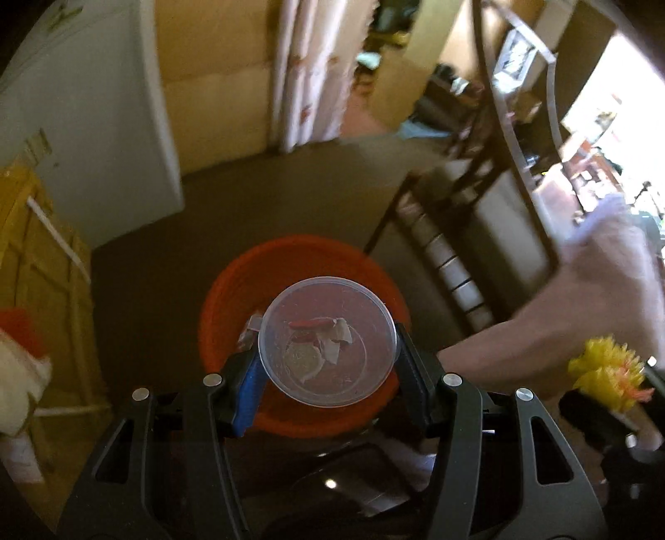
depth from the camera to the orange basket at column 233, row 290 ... 264 millimetres
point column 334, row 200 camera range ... 1172 millimetres
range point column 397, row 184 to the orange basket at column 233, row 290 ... 1250 millimetres
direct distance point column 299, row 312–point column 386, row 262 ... 920 millimetres
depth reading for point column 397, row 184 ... 1326 millimetres
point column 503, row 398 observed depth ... 66 millimetres
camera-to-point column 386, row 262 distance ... 999 millimetres
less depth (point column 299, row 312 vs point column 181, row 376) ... point column 299, row 312
